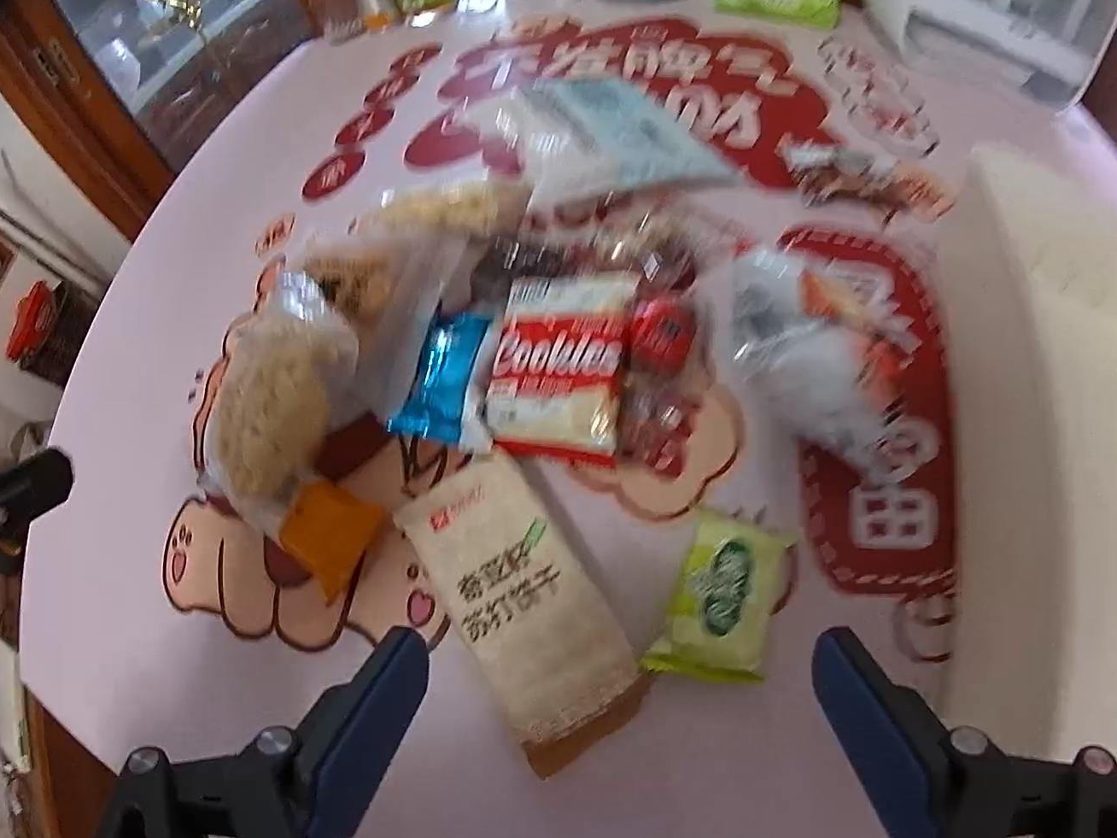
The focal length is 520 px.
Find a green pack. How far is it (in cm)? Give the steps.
Position in the image: (729, 586)
Edge pixels: (699, 678), (735, 519)
Apparent size = √((735 − 699)² + (678 − 519)²) = 163 px
Real size ≈ 6.2 cm
Distance = focal length × real size / apparent size = 520 × 6.2 / 163 = 19.8 cm
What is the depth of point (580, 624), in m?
0.19
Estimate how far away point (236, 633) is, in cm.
20.8
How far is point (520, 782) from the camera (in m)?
0.19
